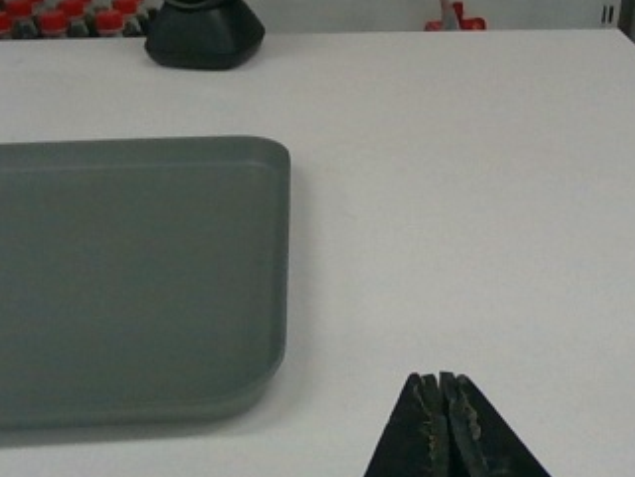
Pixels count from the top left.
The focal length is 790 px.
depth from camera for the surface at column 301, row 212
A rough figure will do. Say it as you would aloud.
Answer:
forty-nine centimetres
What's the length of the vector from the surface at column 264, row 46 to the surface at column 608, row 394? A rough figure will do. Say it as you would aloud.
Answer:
fifty-three centimetres
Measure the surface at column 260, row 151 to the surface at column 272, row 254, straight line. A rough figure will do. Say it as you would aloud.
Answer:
eleven centimetres
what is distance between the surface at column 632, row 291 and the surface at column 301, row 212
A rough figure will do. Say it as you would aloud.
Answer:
twenty centimetres
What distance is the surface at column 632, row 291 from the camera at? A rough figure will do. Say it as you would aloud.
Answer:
forty-one centimetres
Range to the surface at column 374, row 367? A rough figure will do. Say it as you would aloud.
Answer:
thirty-six centimetres
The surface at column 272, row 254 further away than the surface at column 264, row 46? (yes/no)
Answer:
no
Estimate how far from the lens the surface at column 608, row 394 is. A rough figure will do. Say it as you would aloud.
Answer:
thirty-four centimetres
